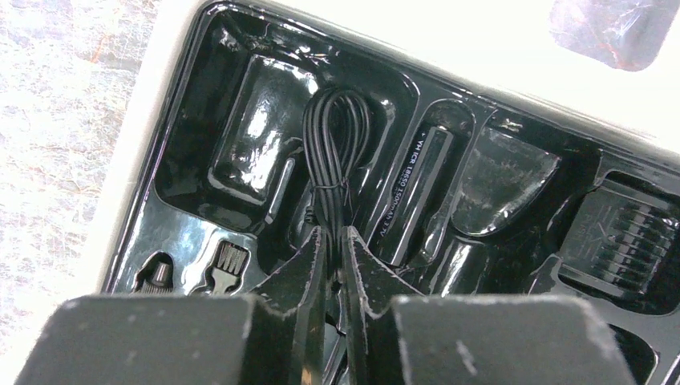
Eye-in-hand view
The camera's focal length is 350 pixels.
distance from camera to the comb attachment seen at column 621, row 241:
15.1 cm
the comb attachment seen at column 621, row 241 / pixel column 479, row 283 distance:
6.3 cm
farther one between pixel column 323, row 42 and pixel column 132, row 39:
pixel column 132, row 39
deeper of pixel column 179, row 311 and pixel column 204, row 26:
pixel column 204, row 26
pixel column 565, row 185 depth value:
15.9 cm
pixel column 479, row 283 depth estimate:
17.4 cm
